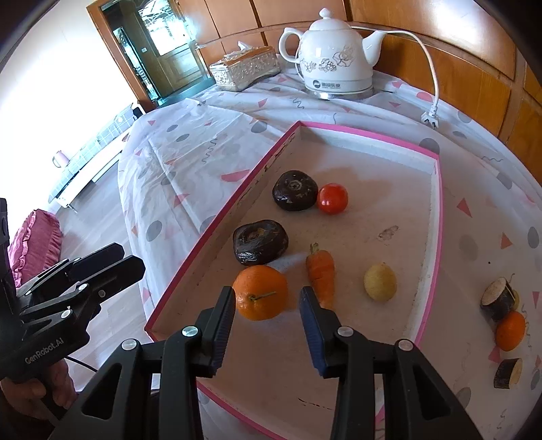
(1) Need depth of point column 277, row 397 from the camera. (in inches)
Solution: 4.8 in
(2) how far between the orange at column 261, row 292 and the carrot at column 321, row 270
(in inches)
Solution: 1.9 in
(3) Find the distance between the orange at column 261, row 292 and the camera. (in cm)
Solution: 13.4 cm
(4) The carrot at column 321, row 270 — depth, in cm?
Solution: 15.0 cm
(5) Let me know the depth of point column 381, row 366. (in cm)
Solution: 6.1 cm
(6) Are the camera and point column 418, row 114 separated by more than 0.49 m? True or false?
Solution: false
